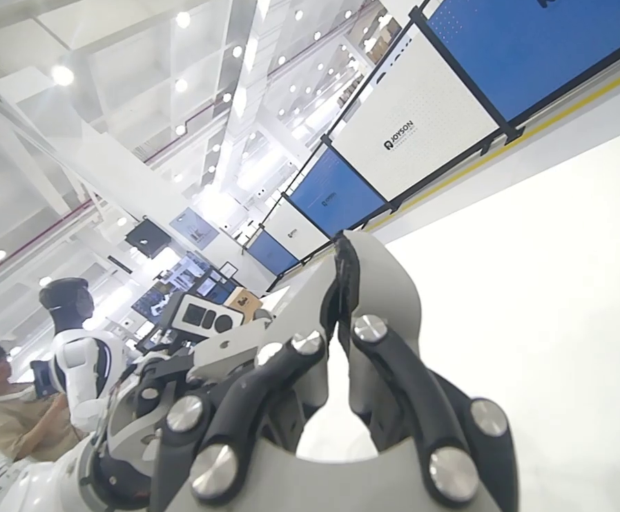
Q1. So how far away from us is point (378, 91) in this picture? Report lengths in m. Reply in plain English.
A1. Around 2.53 m.

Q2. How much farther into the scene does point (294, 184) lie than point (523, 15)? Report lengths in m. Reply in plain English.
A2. It's 2.29 m farther away.

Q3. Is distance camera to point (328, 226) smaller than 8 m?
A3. Yes.

